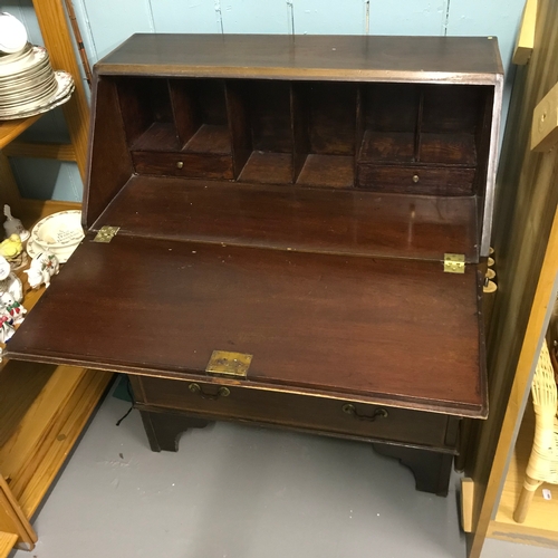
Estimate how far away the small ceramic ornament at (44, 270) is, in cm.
154.9
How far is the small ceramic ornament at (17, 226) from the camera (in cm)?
174.4
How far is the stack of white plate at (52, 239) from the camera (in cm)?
169.4
